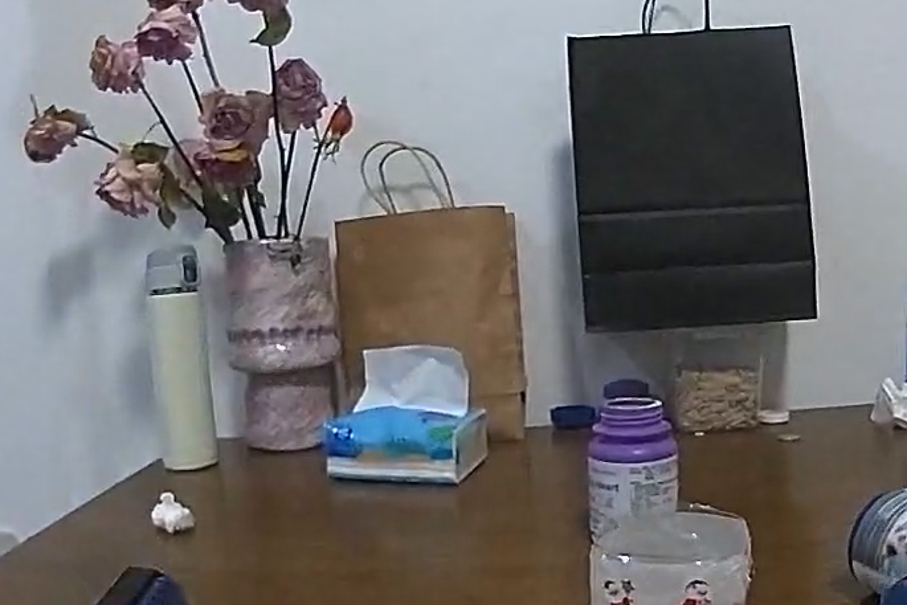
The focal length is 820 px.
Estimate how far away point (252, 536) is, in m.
0.591
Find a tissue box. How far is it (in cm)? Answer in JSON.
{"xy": [429, 448], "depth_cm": 71.6}
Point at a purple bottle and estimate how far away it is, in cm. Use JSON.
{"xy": [636, 442], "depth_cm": 53.2}
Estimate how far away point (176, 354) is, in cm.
77.9
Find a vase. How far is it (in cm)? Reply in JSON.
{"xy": [282, 311], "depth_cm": 84.2}
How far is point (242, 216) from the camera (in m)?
0.840
